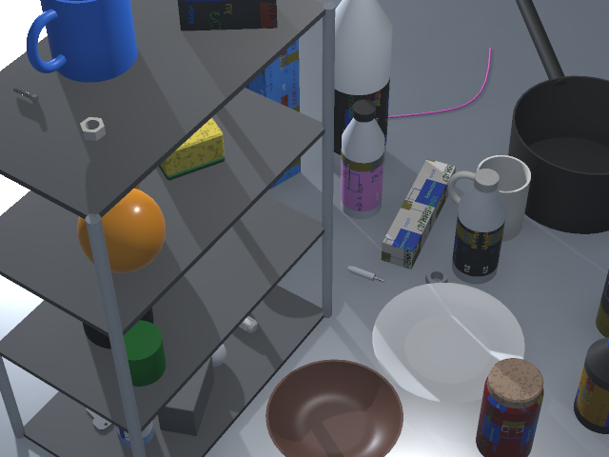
<question>What is the depth value of the pot near (581, 142)?</question>
<answer>1.8 metres</answer>
<question>The box near (417, 214) is less than 3 metres from camera, true?</question>
<answer>yes</answer>
<question>I'd like the distance from the camera to the bottle near (362, 163).</question>
<answer>1.6 metres</answer>
<question>does the nut near (436, 274) sit closer to the lens than the spot at pixel (514, 7) does</question>
<answer>yes</answer>
